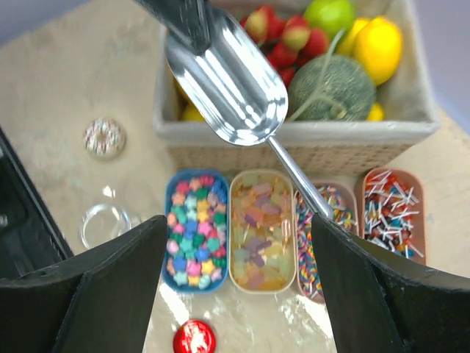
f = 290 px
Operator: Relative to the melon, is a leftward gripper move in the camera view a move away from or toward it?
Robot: away from
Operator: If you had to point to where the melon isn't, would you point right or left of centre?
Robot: left
